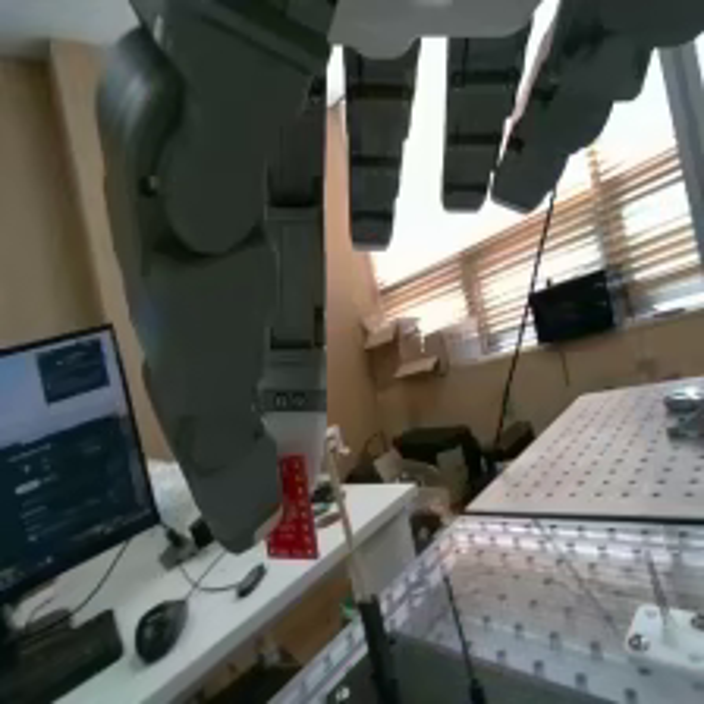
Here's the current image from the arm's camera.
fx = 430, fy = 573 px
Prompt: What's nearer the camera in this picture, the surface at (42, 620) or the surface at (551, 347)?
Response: the surface at (42, 620)

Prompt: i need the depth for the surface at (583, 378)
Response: about 2.45 m

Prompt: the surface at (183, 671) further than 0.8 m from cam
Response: no

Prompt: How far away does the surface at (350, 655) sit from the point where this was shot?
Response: about 0.34 m

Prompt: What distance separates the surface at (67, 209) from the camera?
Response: about 2.44 m

